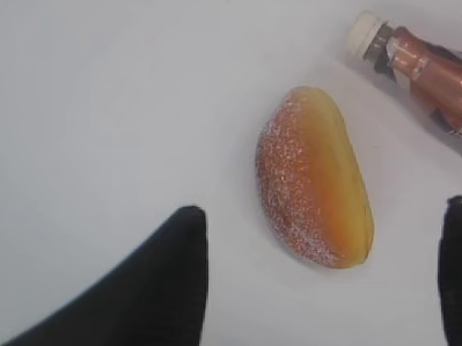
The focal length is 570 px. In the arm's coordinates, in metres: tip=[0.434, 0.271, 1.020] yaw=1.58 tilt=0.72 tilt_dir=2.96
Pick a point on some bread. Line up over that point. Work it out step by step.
Bread: pixel (310, 184)
Spot straight below the gripper: (248, 279)
Gap right in the picture ≈ 0.029 m
Gap up in the picture ≈ 0.050 m
Picture right, in the arm's axes = (cos(yaw), sin(yaw)) = (cos(1.58), sin(1.58)) = (-0.009, 1.000)
Picture up, in the arm's axes = (-sin(yaw), cos(yaw)) = (-1.000, -0.009)
Move = gap right × picture right + gap up × picture up = 0.029 × (-0.009, 1.000) + 0.050 × (-1.000, -0.009) = (-0.050, 0.029) m
New position = tip + move = (0.434, 0.271) + (-0.050, 0.029) = (0.384, 0.300) m
Distance to move = √((-0.050)² + 0.029²) = 0.058 m
Lined up to begin with (within 0.02 m)? 0.058 ≥ 0.02, so no
